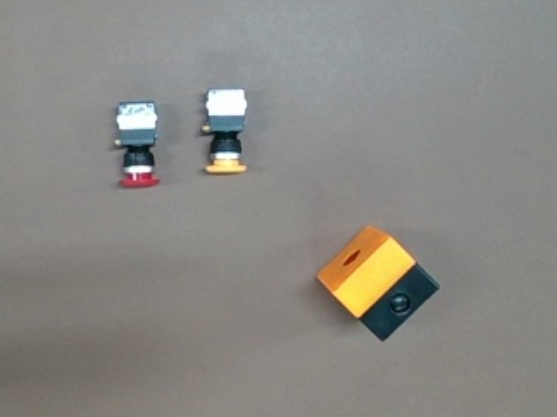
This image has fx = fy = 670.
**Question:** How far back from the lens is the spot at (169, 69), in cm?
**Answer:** 62.5 centimetres.

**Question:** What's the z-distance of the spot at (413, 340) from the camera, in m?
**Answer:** 0.692 metres.

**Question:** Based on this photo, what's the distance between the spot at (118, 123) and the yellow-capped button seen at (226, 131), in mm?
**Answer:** 100 millimetres.

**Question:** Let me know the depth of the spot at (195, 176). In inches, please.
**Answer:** 25.2 inches.

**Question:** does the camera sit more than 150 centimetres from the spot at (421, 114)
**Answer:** No.

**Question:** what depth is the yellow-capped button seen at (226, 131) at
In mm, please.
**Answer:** 618 millimetres.

